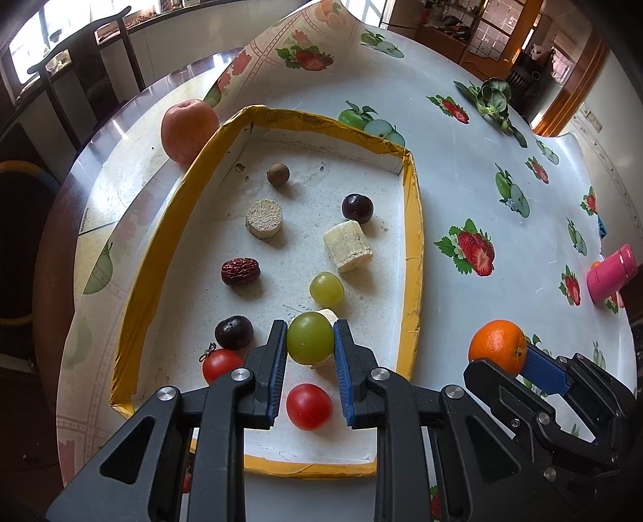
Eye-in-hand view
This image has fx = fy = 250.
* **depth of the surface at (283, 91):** 28.1 centimetres
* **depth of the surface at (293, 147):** 25.1 centimetres
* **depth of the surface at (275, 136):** 24.4 centimetres
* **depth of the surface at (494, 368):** 8.1 centimetres
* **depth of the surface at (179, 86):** 37.2 centimetres
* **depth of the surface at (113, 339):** 14.8 centimetres
